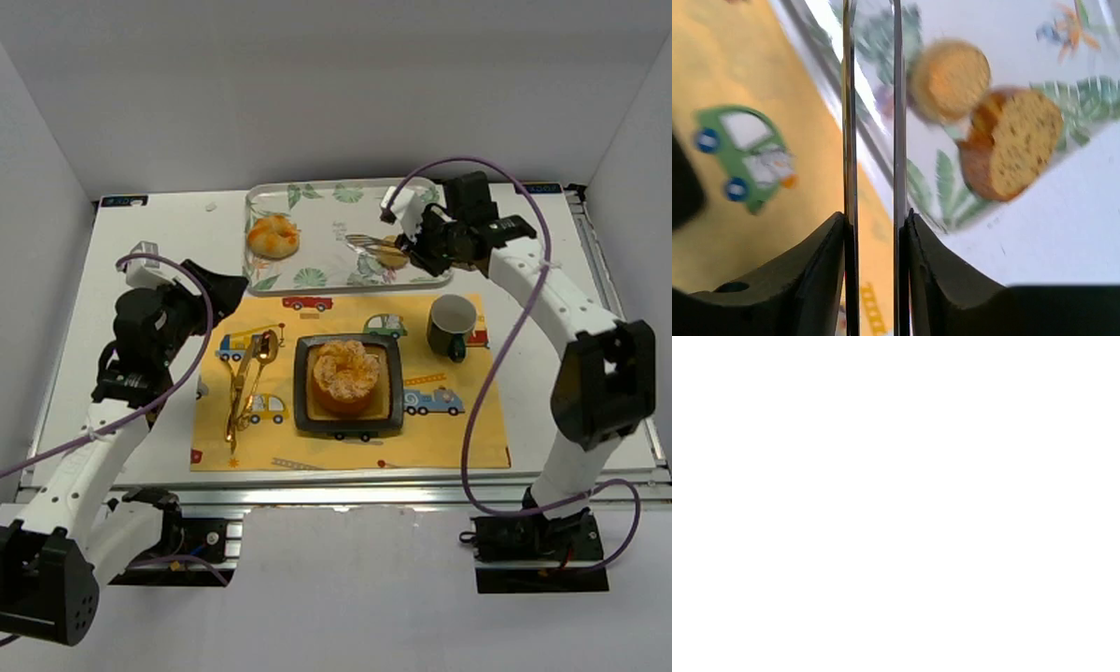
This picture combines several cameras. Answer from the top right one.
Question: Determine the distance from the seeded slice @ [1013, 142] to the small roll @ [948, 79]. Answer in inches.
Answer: Around 3.5 inches, point to point.

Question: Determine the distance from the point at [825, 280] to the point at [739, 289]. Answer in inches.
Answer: Around 1.4 inches, point to point.

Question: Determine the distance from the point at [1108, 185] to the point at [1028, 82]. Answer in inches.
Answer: Around 6.3 inches, point to point.

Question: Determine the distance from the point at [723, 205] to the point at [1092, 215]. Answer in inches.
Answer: Around 14.9 inches, point to point.

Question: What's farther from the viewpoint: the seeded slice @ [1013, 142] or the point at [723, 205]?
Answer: The seeded slice @ [1013, 142] lies farther out.

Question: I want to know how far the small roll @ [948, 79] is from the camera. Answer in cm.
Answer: The camera is 28.9 centimetres from the small roll @ [948, 79].

